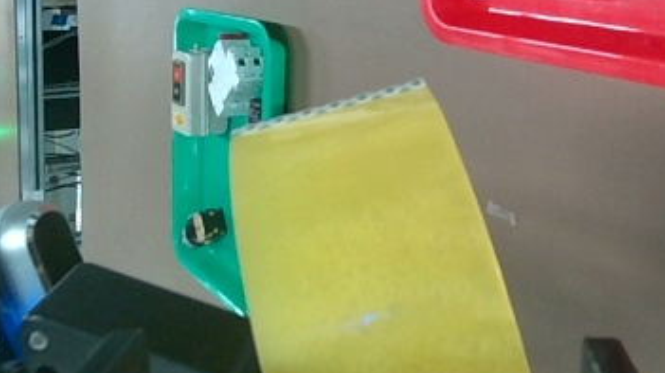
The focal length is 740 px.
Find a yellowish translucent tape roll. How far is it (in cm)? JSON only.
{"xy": [385, 330], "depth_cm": 15.8}
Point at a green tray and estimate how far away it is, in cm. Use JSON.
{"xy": [199, 158], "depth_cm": 92.7}
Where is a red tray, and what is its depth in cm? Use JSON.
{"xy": [664, 12], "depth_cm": 41.0}
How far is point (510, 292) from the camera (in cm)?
52.2
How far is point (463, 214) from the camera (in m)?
0.168
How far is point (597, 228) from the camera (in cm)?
45.9
